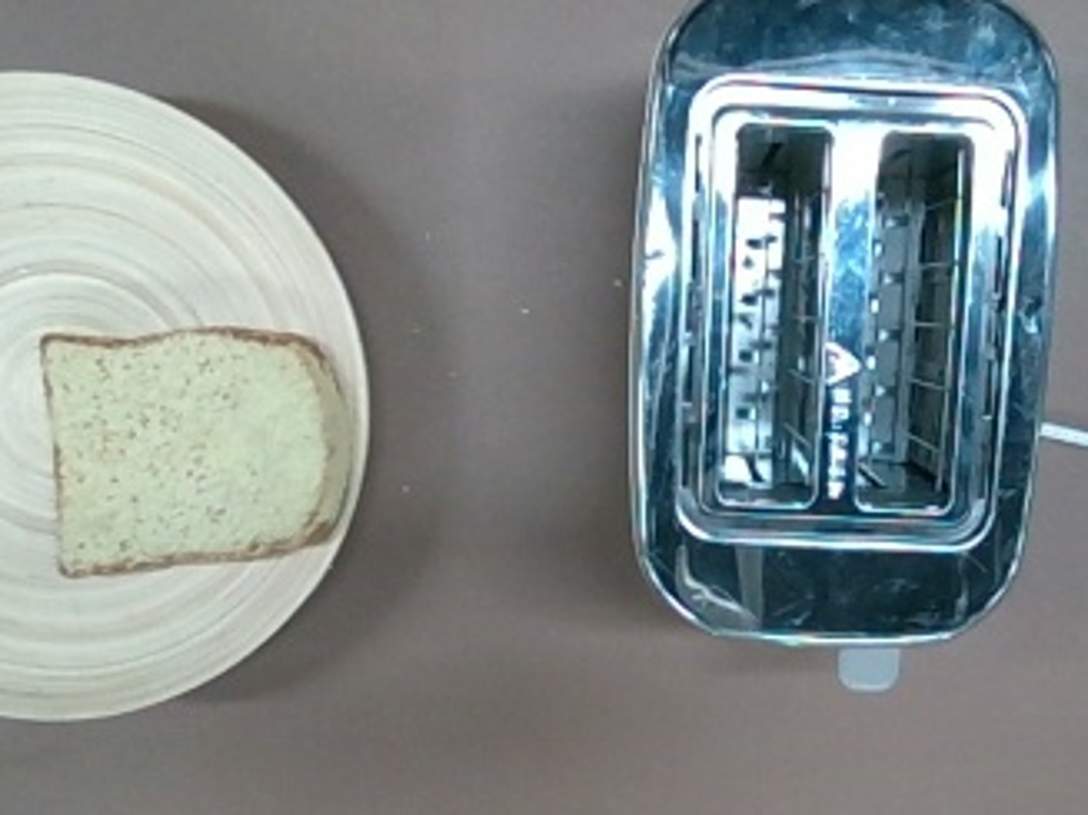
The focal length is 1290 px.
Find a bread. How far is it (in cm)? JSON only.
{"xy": [204, 444], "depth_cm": 62.2}
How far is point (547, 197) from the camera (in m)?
0.639
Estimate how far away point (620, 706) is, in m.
0.682
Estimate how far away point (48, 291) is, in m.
0.631
